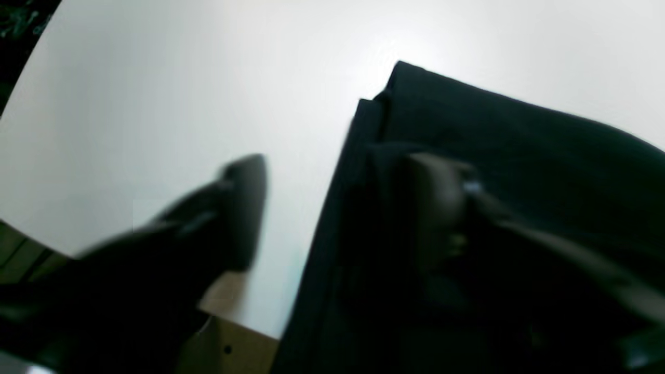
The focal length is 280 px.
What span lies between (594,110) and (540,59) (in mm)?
54

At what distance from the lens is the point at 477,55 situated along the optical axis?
0.209 meters

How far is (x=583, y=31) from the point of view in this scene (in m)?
0.215

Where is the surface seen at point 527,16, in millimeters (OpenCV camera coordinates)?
(147, -135, 217)

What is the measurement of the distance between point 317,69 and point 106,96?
144mm

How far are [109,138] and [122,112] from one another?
19 millimetres

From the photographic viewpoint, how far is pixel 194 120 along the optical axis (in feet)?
0.620

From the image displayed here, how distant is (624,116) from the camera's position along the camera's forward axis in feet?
0.673

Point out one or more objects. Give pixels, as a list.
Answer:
- T-shirt [508,171]

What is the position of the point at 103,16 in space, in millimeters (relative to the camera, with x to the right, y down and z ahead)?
(-164, -122, 194)

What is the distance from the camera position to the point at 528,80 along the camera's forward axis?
0.681 ft

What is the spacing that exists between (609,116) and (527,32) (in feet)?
0.285

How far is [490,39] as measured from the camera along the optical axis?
0.692 feet

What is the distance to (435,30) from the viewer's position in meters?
0.208

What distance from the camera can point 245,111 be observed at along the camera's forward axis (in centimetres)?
19.2
